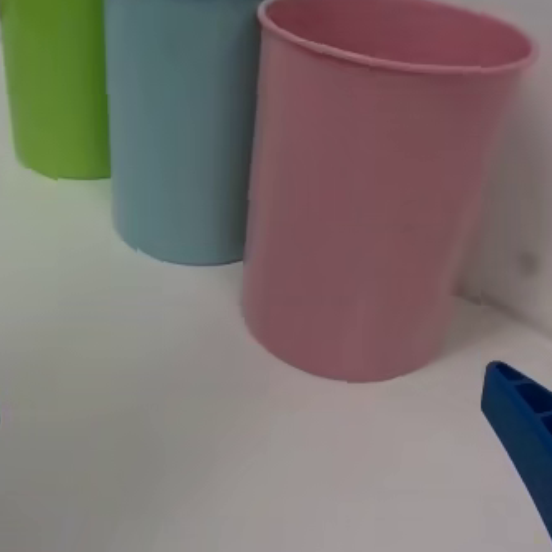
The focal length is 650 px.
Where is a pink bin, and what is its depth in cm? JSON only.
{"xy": [371, 146], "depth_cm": 34.8}
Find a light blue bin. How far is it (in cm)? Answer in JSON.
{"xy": [180, 52], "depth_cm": 44.2}
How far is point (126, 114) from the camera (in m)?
0.491
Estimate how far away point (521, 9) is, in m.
0.434
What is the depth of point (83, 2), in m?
0.549
